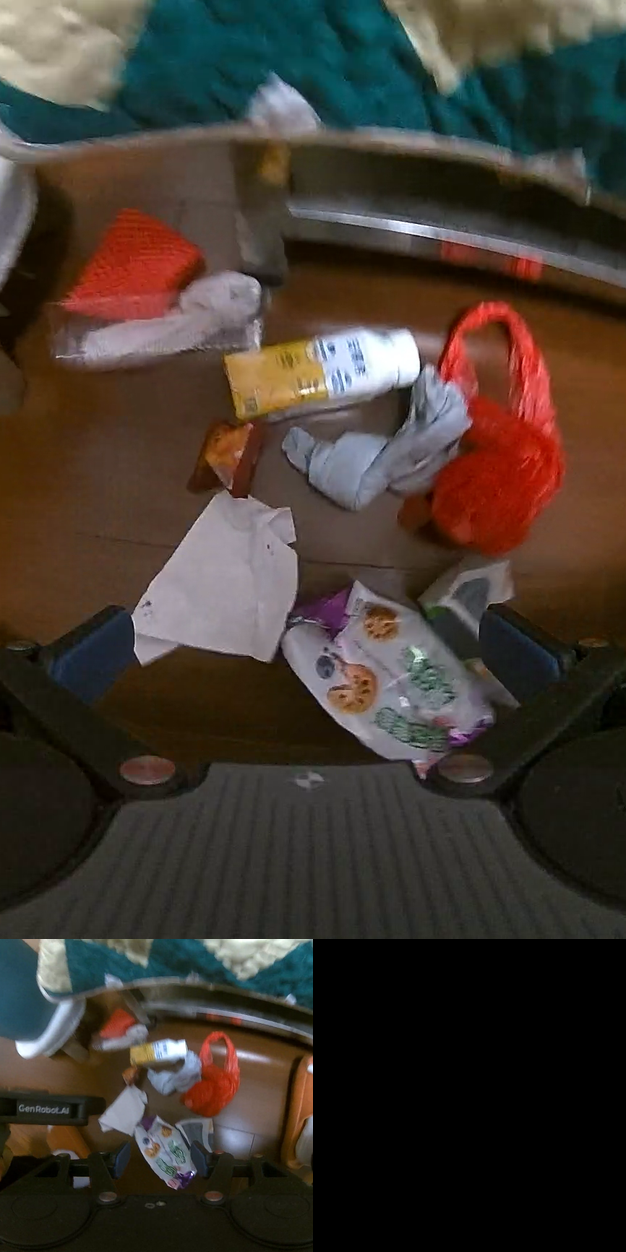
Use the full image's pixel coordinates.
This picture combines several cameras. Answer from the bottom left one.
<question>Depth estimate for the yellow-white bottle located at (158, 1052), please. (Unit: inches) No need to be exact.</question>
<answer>Around 16 inches.</answer>
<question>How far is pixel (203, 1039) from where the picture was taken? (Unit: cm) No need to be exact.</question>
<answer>43 centimetres, roughly.</answer>
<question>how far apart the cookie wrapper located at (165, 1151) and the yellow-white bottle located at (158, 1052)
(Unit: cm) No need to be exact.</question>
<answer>Best guess: 23 centimetres.</answer>
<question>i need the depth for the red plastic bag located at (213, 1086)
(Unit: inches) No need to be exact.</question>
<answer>Approximately 15 inches.</answer>
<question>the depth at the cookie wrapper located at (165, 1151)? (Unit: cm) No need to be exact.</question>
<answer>The depth is 39 centimetres.</answer>
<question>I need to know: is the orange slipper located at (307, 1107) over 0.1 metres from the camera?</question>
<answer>Yes</answer>
